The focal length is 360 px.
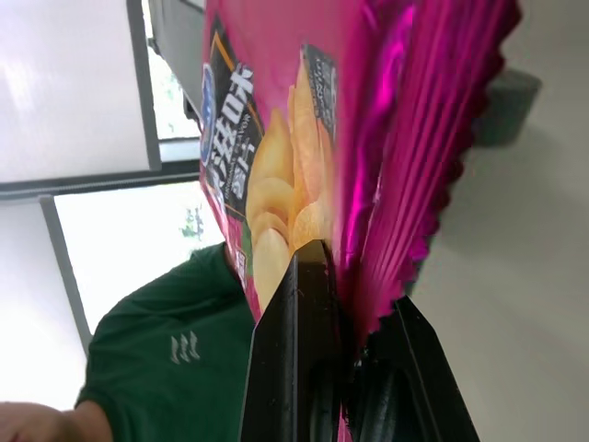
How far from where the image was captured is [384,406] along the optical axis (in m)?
0.064

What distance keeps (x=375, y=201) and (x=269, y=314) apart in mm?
29

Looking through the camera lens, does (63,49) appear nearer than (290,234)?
No

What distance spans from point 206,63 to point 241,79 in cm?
4.0

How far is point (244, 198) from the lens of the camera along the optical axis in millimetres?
150

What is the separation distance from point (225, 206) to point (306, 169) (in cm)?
7.6

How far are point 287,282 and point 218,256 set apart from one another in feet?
2.509

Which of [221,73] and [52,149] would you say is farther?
[52,149]

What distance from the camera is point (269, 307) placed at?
7.0 centimetres

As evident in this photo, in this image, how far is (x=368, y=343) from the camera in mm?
67

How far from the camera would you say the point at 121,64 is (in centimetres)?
88.4

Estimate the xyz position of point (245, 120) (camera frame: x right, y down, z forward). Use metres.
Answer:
(-0.020, -0.041, 0.144)

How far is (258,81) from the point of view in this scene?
132 mm

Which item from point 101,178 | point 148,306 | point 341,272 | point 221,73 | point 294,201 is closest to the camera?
point 341,272

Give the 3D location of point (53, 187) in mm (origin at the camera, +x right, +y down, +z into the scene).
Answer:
(-686, -100, 1024)

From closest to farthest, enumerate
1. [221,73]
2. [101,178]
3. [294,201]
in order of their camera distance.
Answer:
1. [294,201]
2. [221,73]
3. [101,178]

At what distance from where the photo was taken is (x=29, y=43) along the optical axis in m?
0.811

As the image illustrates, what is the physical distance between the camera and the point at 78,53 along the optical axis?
846 millimetres

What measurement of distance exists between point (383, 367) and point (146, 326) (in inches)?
31.68

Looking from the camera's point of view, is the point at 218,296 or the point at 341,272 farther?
the point at 218,296

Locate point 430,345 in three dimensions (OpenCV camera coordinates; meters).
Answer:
(0.025, 0.022, 0.066)

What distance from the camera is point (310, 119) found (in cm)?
10.0
